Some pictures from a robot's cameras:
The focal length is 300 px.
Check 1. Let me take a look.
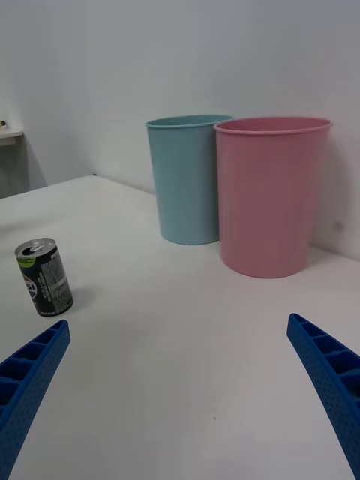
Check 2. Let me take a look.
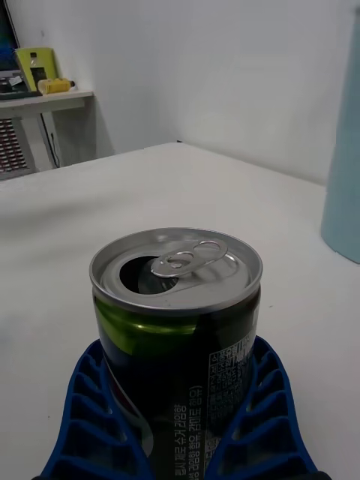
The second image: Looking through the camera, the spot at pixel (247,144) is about 62.8 centimetres away.
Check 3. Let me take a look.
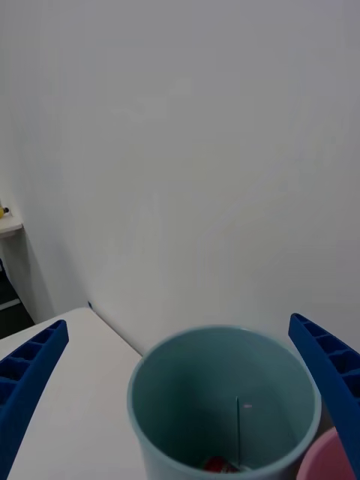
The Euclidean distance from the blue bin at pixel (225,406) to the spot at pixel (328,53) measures 38.1 centimetres.
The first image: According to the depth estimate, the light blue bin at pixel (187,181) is 51.7 centimetres from the camera.
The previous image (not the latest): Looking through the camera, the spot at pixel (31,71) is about 145.8 centimetres away.
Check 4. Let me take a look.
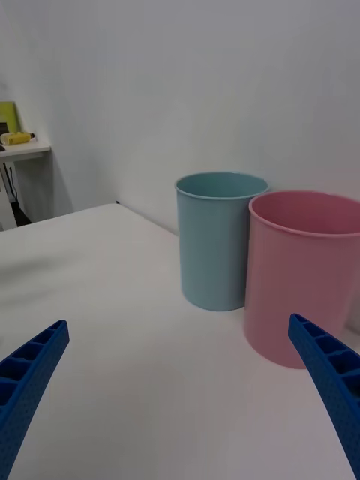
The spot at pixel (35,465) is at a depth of 32.8 centimetres.
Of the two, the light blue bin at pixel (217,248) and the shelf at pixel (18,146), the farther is the shelf.
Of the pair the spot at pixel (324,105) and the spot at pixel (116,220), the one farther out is the spot at pixel (116,220).
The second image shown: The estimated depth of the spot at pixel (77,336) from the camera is 25.4 centimetres.
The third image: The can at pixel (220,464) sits 38.8 centimetres from the camera.
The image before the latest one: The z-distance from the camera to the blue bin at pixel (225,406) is 36.7 centimetres.
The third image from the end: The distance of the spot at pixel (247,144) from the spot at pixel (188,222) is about 30.7 centimetres.
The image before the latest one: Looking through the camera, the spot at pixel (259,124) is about 27.5 centimetres away.
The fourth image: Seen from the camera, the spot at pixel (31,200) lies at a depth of 254.5 centimetres.
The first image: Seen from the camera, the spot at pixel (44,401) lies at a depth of 30.5 centimetres.
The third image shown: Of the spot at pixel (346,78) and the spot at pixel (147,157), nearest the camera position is the spot at pixel (346,78).
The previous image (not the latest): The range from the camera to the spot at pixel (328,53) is 21.4 centimetres.
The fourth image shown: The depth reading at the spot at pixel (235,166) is 60.5 centimetres.
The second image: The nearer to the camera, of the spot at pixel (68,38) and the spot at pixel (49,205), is the spot at pixel (49,205).
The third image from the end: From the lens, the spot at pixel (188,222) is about 41.8 centimetres away.
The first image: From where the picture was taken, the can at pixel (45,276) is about 38.7 centimetres away.
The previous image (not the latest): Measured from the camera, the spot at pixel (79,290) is 92.2 centimetres away.
